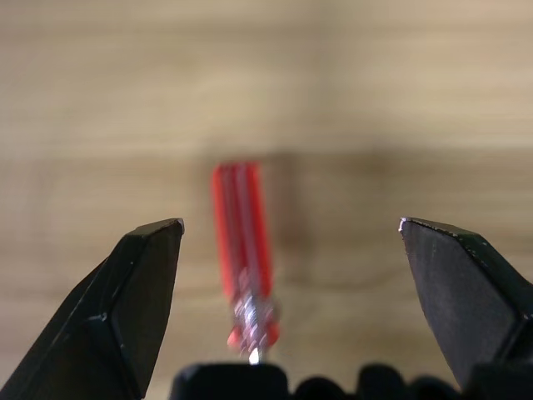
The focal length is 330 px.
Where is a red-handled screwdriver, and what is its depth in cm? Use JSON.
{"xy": [243, 241], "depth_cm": 14.4}
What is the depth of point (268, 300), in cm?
14.0
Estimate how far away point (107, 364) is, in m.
0.063
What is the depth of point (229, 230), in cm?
14.6
